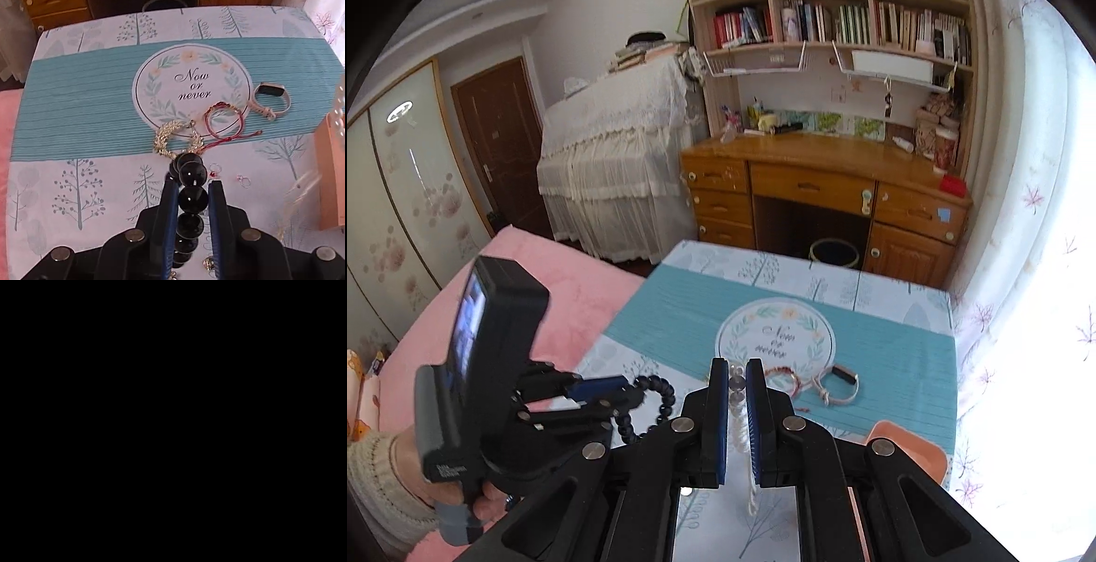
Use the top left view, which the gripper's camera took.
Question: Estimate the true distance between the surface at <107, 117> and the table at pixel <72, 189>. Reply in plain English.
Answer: The Euclidean distance from the surface at <107, 117> to the table at pixel <72, 189> measures 5.1 in.

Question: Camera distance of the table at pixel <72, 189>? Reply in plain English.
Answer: The camera is separated from the table at pixel <72, 189> by 13.3 in.

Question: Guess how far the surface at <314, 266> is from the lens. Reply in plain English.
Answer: From where the picture was taken, the surface at <314, 266> is about 2.4 in away.

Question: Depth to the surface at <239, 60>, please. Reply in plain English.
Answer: From the lens, the surface at <239, 60> is about 16.9 in away.

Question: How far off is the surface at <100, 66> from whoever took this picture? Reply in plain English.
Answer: The surface at <100, 66> sits 17.2 in from the camera.

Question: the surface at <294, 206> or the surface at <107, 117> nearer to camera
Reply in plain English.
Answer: In this photo, of the surface at <294, 206> and the surface at <107, 117>, the one closer to the camera is the surface at <294, 206>.

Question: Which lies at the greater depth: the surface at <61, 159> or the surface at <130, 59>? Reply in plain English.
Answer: From the camera's viewpoint, the farther of the surface at <61, 159> and the surface at <130, 59> is the surface at <130, 59>.

